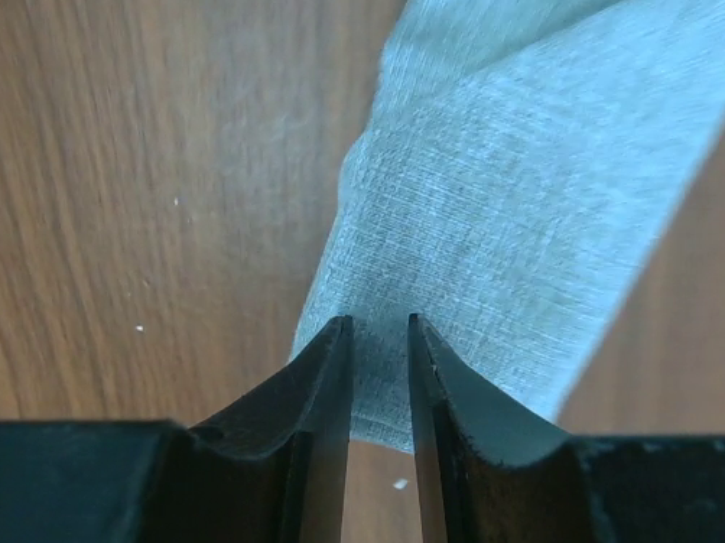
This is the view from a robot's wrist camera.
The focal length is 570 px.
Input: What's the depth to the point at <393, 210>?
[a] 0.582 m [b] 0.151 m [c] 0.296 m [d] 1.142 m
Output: [b] 0.151 m
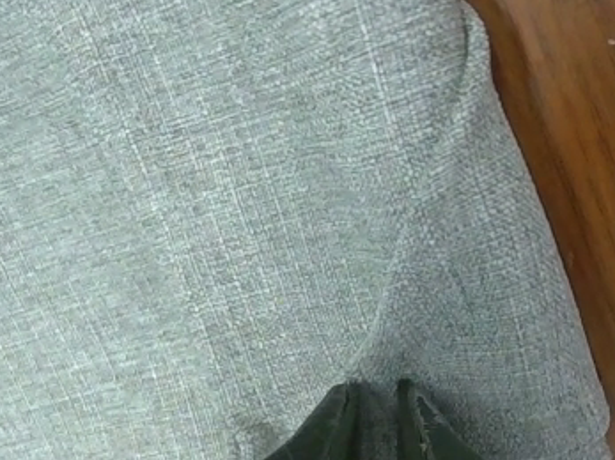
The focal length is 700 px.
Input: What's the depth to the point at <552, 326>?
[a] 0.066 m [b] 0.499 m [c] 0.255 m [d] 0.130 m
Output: [d] 0.130 m
